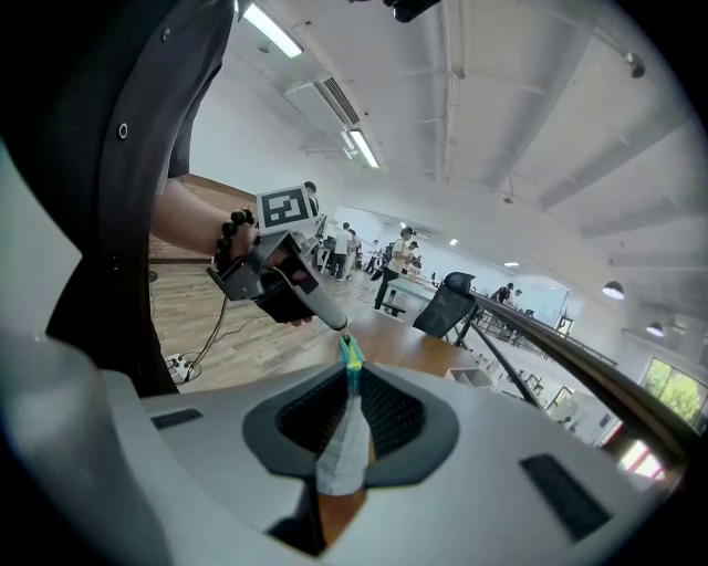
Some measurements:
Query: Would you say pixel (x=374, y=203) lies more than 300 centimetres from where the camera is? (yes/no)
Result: yes
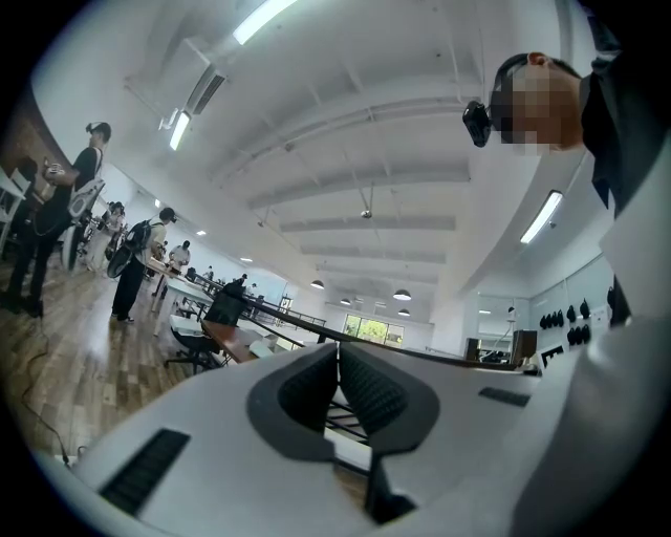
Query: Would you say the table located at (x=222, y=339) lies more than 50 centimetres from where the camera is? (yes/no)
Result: yes
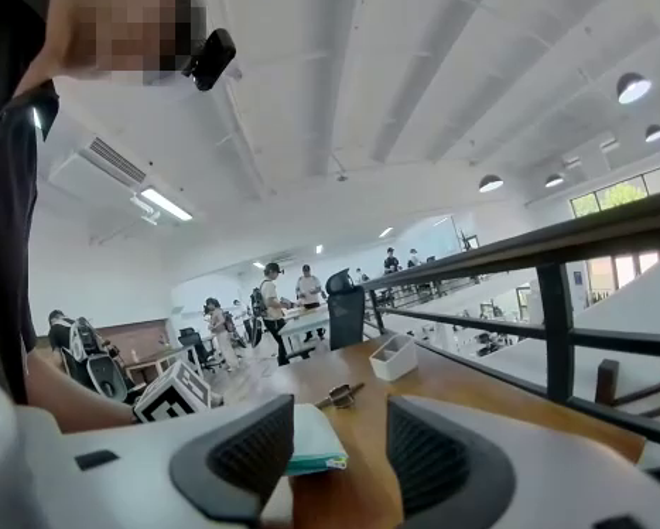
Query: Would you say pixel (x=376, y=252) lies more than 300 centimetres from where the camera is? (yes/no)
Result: yes
